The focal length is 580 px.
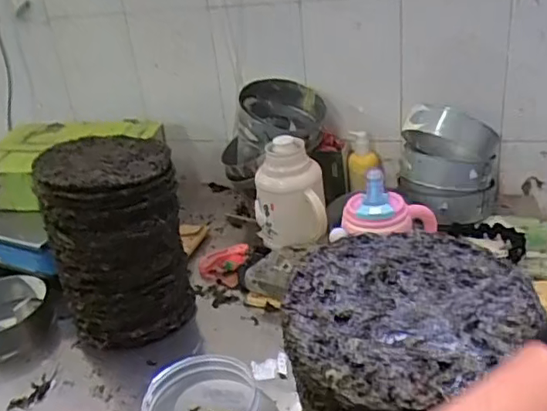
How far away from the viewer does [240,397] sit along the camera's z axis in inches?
24.25

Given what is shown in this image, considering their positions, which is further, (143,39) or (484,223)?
(143,39)

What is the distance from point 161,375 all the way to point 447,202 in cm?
67.1

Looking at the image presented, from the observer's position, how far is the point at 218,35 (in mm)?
1173

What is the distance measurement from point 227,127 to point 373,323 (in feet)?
2.765

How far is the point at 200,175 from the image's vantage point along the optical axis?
136.5 cm

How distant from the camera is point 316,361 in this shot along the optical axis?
0.435 metres

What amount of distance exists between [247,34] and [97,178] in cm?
49.4

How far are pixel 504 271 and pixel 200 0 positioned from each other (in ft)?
2.831

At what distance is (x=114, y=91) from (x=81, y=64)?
9.0 centimetres

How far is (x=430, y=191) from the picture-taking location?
105.4cm

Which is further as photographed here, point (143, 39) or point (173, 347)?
point (143, 39)

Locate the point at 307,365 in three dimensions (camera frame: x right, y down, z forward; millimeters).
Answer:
(25, 118, 433)

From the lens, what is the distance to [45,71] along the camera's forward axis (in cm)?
130.4

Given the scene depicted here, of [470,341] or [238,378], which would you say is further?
[238,378]

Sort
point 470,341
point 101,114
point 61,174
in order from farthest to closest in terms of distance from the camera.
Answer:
1. point 101,114
2. point 61,174
3. point 470,341

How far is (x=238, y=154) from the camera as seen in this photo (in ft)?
3.740

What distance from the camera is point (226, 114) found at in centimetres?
122.8

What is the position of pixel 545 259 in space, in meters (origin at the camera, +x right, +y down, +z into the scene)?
(0.447, 0.088, 0.959)

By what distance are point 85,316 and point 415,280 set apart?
1.930 ft

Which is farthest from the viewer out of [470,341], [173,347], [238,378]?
[173,347]

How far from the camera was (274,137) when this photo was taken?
107.4 cm

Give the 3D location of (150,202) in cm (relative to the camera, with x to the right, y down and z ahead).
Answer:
(-17.8, -0.5, 84.1)
